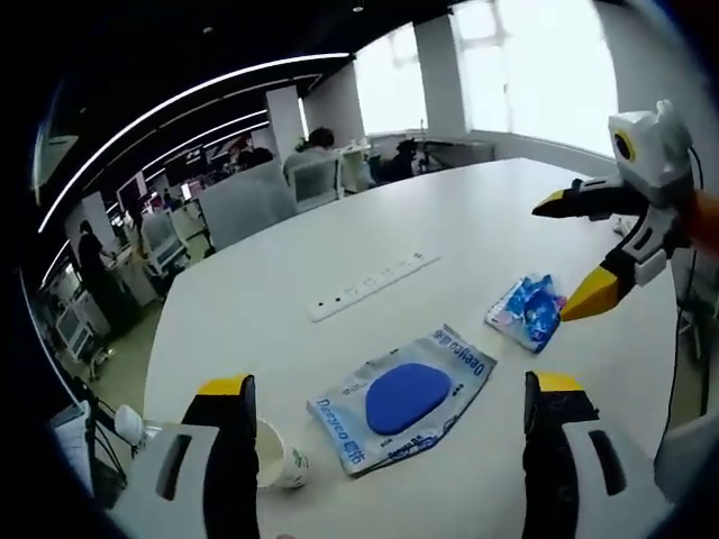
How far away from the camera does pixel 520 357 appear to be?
276 millimetres

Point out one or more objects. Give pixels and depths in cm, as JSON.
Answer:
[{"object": "inset socket strip", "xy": [373, 285], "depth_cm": 45.6}, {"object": "white table", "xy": [483, 225], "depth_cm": 59.7}, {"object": "paper cup", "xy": [275, 458], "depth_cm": 18.6}]

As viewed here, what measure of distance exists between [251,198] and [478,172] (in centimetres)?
115.0

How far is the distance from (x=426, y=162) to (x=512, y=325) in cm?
280.5

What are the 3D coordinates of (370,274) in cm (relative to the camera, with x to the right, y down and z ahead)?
(-2.3, -0.5, 48.7)

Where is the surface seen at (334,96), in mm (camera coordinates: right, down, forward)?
(-1014, -3860, 3929)

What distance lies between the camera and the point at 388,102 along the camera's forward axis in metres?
2.99

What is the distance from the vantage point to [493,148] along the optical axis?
2032 millimetres

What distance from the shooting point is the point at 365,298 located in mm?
430

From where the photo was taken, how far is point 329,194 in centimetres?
178.9

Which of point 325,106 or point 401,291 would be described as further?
point 325,106

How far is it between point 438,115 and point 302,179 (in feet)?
6.52

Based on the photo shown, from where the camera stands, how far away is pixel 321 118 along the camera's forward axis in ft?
15.45

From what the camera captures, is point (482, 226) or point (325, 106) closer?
point (482, 226)

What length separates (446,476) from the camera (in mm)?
176

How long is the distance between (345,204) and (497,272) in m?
0.64

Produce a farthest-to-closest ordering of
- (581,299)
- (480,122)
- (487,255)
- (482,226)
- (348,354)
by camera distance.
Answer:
(480,122) > (482,226) > (487,255) > (348,354) > (581,299)

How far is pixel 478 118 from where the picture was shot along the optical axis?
2.06 metres
